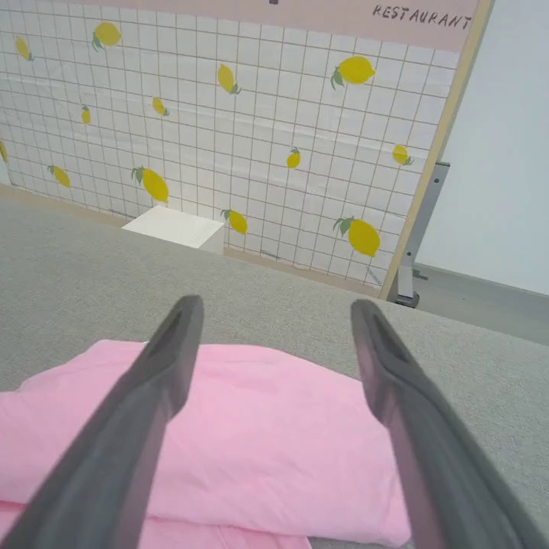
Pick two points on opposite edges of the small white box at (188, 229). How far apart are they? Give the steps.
Actual size ≈ 24.7 cm
Opposite edges: (138, 216), (223, 239)
Apparent size = √((223 − 138)² + (239 − 216)²) = 88 px
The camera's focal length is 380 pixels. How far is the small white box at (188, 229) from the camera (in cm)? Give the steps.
Depth = focal length × actual size / apparent size = 380 × 24.7 / 88 = 106.7 cm
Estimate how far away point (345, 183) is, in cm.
87.8
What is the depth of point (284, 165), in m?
0.904
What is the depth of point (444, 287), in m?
1.122
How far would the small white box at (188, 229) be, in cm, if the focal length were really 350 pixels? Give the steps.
Depth = focal length × actual size / apparent size = 350 × 24.7 / 88 = 98.2 cm
